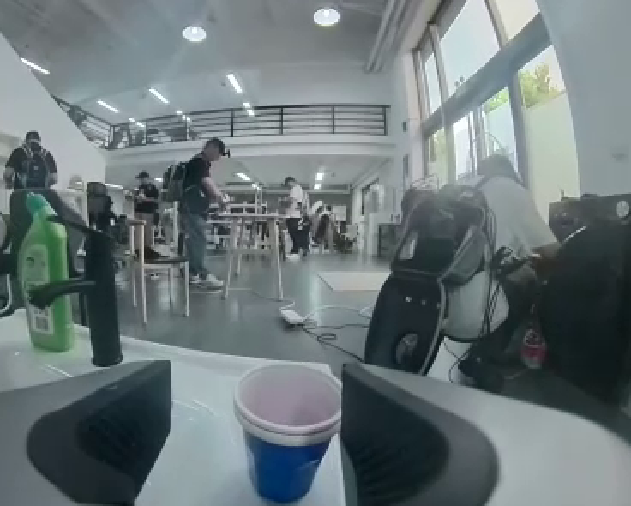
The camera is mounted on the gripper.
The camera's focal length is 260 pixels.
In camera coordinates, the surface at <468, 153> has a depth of 3407 millimetres.
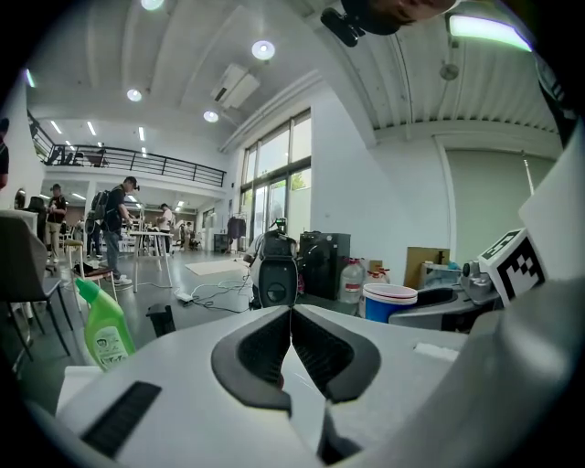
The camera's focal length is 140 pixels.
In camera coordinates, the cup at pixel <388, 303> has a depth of 134 millimetres.
